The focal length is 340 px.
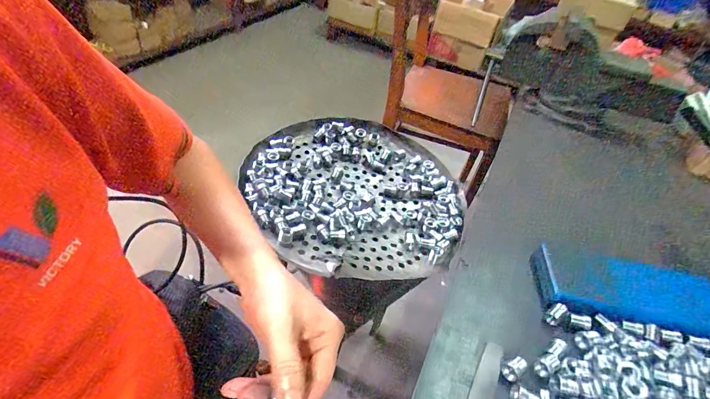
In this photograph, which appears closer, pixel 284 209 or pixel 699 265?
pixel 284 209

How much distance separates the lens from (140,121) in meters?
0.28

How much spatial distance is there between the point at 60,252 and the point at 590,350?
51.1 cm

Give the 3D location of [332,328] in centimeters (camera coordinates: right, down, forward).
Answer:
(-1.8, 10.2, 26.7)

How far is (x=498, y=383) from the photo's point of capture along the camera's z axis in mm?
365

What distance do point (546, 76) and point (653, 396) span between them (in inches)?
19.10

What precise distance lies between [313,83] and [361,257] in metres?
0.31

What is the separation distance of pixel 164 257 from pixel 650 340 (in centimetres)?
70.1

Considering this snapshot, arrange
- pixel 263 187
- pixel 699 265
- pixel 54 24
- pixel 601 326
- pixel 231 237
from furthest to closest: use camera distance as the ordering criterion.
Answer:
pixel 699 265 → pixel 263 187 → pixel 601 326 → pixel 231 237 → pixel 54 24

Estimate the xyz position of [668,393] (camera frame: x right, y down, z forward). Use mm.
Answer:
(325, 201, 351)

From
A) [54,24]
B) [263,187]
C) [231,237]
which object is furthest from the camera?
[263,187]

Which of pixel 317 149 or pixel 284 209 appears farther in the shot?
pixel 317 149

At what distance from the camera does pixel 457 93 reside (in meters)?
0.72

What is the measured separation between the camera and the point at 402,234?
571 millimetres

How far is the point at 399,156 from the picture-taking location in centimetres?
68.6

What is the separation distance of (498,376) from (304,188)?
0.39m

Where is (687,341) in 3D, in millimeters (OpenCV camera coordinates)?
(411, 176, 420)

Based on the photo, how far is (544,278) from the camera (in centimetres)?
46.1

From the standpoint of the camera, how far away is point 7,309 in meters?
0.17

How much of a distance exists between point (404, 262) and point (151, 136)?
0.38m

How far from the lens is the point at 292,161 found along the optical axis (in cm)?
61.9

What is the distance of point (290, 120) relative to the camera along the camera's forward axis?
66.0 centimetres

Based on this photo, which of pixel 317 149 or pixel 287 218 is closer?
pixel 287 218
